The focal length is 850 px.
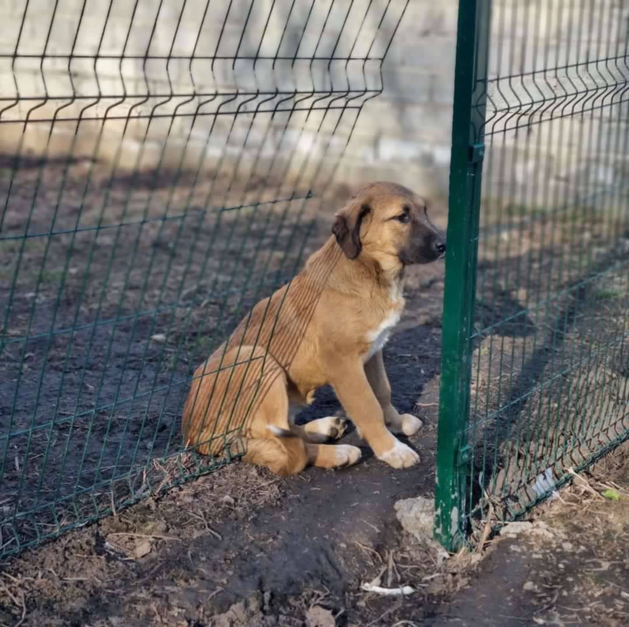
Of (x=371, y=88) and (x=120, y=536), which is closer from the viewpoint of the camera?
(x=120, y=536)

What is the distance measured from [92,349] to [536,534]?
3.45m

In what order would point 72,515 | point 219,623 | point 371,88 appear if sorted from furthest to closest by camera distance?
point 371,88 → point 72,515 → point 219,623

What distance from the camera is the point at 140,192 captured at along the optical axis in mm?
10508

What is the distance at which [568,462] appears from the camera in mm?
4250

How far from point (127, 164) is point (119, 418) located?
23.8 ft

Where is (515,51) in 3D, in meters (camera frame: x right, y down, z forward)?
(2.09, -2.72, 8.80)

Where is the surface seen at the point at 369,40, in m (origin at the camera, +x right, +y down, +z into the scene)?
(0.61, -3.04, 9.42)

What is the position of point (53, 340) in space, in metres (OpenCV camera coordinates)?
(-1.91, 0.20, 6.20)

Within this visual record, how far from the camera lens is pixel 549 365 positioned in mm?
5391

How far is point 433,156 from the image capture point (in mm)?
9680

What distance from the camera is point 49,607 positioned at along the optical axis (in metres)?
3.23

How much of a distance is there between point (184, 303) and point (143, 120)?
5312 mm

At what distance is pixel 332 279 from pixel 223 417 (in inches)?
34.4

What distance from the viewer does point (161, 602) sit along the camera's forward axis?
10.7 feet

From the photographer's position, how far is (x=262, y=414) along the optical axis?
13.5 ft

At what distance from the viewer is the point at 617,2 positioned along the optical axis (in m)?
8.40

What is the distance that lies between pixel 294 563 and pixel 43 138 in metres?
9.36

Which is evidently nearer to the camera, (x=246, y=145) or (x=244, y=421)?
(x=244, y=421)

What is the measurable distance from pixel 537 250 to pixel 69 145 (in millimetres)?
6447

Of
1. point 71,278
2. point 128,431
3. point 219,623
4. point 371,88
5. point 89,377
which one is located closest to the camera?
point 219,623

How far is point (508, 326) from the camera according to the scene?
251 inches
